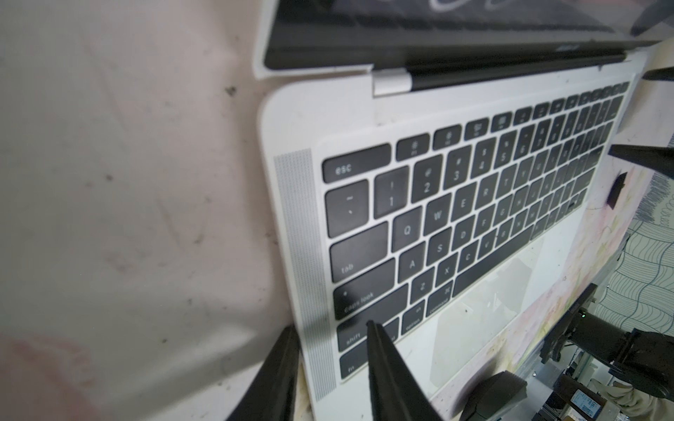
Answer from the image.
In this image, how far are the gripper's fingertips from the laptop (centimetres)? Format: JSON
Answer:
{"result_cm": 8.5}
